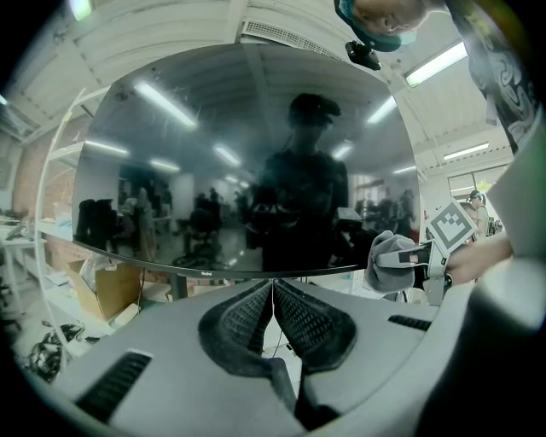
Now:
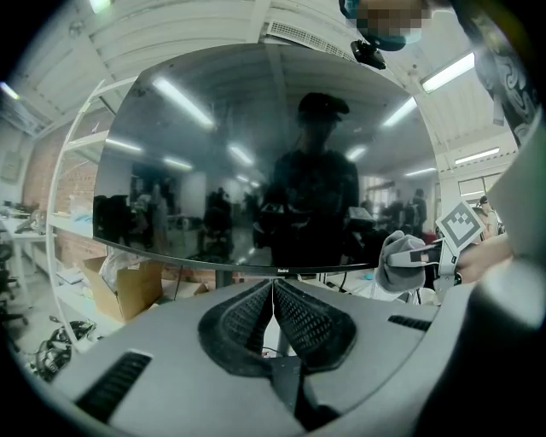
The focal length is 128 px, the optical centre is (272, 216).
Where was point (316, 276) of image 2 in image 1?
[298, 277]
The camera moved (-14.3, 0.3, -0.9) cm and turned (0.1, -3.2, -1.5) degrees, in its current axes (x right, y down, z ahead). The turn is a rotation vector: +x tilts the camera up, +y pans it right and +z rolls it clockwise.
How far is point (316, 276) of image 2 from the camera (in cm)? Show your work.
Match in image 1: (298, 277)
Lens distortion: too large to triangulate
Depth by eye ≈ 121.2 cm
